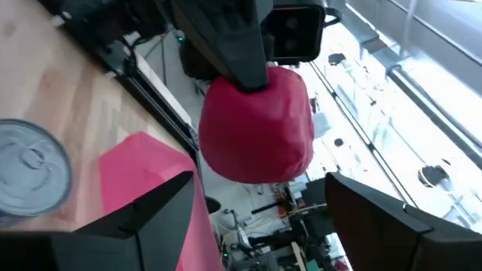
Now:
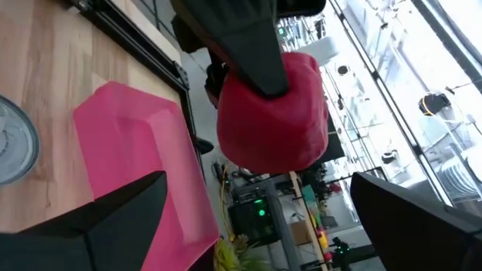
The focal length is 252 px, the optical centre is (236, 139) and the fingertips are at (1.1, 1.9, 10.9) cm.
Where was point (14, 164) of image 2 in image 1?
[49, 197]
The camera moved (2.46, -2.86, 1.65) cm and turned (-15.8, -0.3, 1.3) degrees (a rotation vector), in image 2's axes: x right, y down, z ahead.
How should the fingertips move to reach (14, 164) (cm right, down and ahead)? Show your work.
In image 1: (49, 197)
Lens distortion: small
Without the rotation = (49, 197) rotated by (15.8, 0.3, -1.3) degrees = (56, 130)
Shift in x = 56 - 14 = 42 px
Pixels from centre = 56 - 236 = -180 px
Depth = (focal length * move right - pixels from centre * move ahead) / shift = (252 * 2.46 - (-180) * 1.65) / 42 = (619.92 - (-297)) / 42 = 916.92 / 42 = 21.8 cm
Right of the camera ~ -19.4 cm
Down from the camera ~ 2.3 cm
Offset = (right, down, depth) - fingertips = (-19.4, 2.3, 21.8) - (1.1, 1.9, 10.9) = (-20.5, 0.4, 10.9) cm
Between the fingers? no
